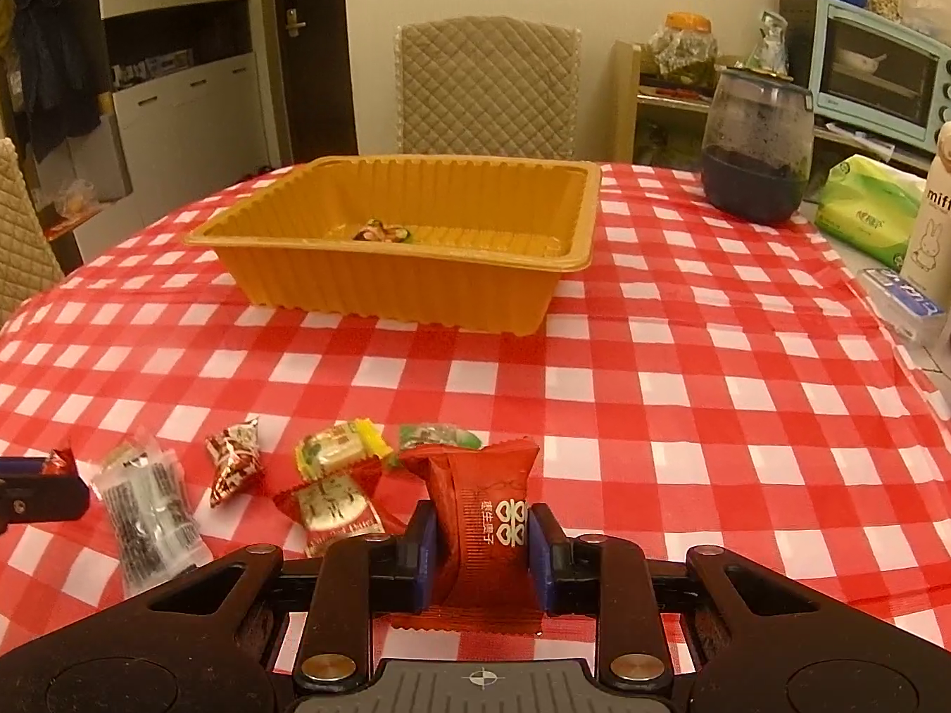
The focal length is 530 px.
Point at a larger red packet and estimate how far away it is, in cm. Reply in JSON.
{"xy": [477, 491], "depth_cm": 13.5}
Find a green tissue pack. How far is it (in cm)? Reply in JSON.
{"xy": [868, 202], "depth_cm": 44.9}
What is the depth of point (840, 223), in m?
0.48
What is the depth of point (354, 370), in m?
0.31
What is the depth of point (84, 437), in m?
0.26
